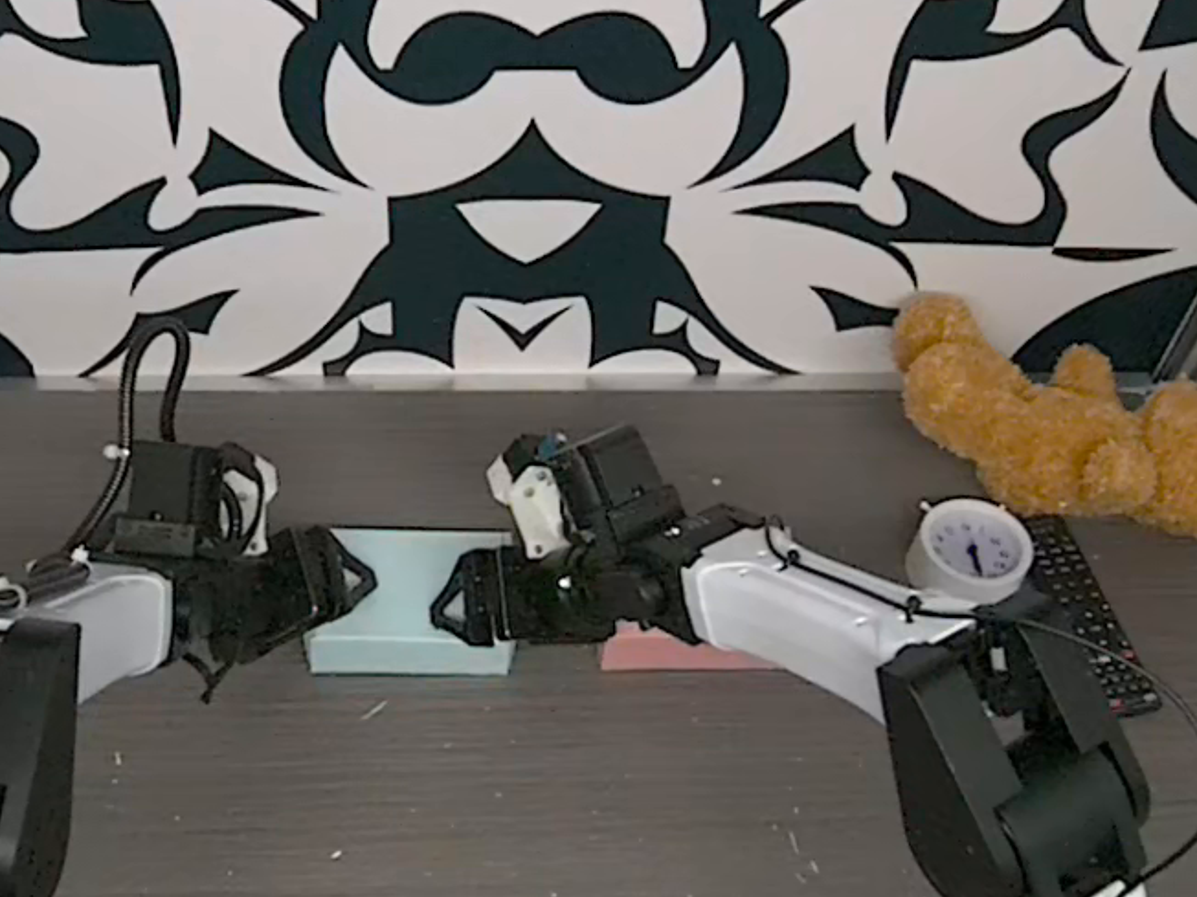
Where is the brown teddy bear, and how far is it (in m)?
(1069, 441), 1.088 m
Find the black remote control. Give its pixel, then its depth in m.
(1115, 681), 1.036 m
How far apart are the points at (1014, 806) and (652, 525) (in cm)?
31.1
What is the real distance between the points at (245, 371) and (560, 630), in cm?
46.8
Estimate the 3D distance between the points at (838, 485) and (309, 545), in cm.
48.2
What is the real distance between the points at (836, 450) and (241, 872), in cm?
66.2
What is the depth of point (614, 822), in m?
0.97
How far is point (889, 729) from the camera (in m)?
0.63
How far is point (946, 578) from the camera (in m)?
1.08
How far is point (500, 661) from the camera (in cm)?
103.9
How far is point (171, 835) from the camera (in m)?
0.97
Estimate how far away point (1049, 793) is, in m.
0.62
